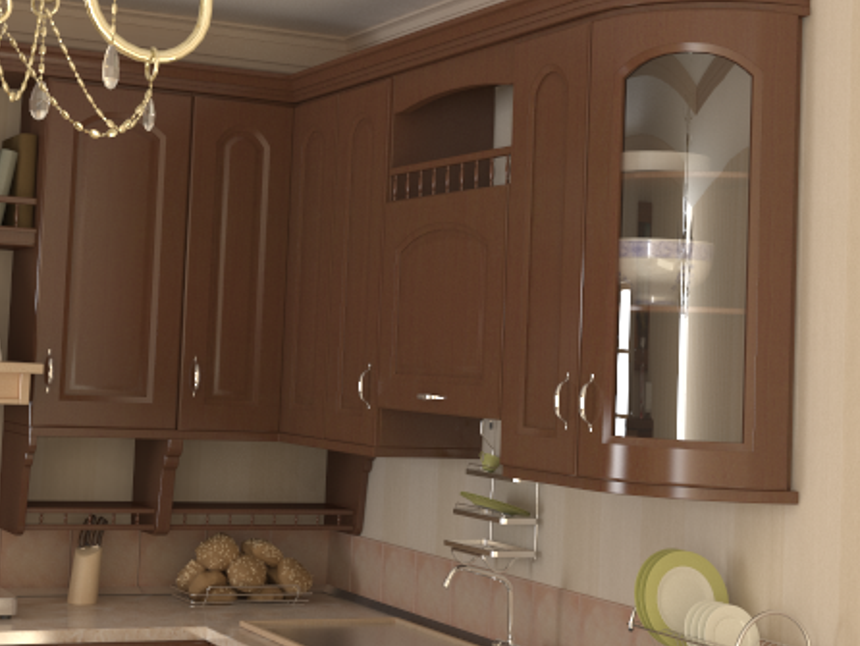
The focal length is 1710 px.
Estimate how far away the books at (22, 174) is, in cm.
466.2
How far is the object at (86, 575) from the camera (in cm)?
468.0
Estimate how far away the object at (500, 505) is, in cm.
408.8
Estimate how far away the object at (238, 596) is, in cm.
480.0
